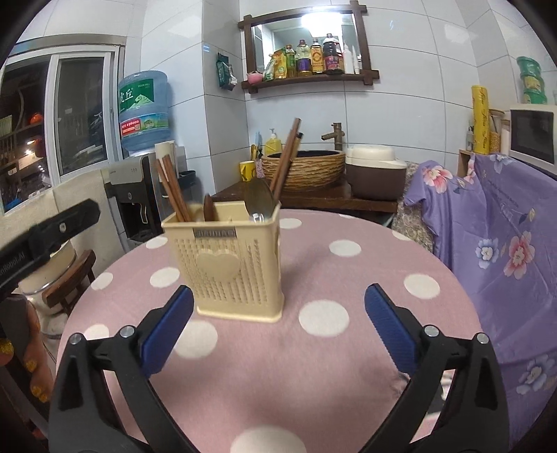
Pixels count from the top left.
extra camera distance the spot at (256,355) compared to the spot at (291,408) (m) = 0.069
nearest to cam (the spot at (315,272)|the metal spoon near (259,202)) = metal spoon near (259,202)
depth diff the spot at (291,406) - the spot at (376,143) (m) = -0.860
